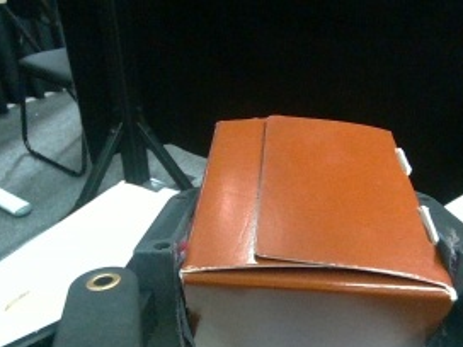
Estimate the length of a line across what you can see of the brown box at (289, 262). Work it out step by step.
True size ≈ 5.2 cm
Opposite edges: (186, 262), (440, 262)
Size in pixels = 440 − 186 = 254 px
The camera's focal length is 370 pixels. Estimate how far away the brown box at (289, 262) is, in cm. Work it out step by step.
Distance from the camera = focal length × true size / size in pixels = 370 × 5.2 / 254 = 7.6 cm
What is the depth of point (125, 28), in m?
1.24
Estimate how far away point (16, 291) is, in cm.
42.1
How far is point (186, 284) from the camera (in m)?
0.07
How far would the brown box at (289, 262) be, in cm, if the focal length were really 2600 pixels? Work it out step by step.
Distance from the camera = focal length × true size / size in pixels = 2600 × 5.2 / 254 = 53.2 cm
